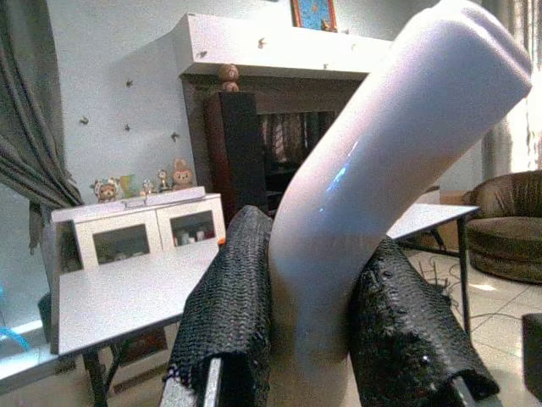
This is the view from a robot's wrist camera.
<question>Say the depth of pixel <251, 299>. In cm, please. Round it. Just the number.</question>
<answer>6</answer>
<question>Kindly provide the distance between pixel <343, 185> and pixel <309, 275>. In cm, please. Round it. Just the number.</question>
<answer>2</answer>
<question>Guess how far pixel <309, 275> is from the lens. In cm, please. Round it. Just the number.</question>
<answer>7</answer>
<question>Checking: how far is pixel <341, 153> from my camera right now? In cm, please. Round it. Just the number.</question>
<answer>6</answer>
